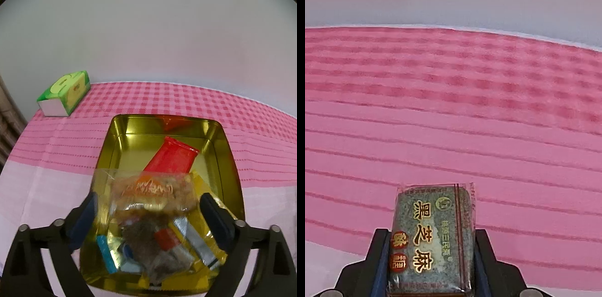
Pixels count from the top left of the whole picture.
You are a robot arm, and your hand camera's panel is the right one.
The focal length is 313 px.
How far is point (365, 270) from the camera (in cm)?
8.9
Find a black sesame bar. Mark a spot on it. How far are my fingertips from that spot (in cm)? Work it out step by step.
Where the fingertips would meet: at (432, 244), depth: about 12.9 cm
Black sesame bar: at (433, 245), depth: about 10.8 cm
Forward = object depth - fingertip depth = 10.8 - 12.9 = -2.1 cm
Right of the fingertips: about 0.0 cm
Down from the fingertips: about -0.6 cm
Straight-line distance = sqrt(forward^2 + right^2 + down^2) = sqrt((-2.1)^2 + 0.0^2 + (-0.6)^2) = 2.2 cm
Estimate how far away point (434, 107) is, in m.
0.260
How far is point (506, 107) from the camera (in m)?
0.258
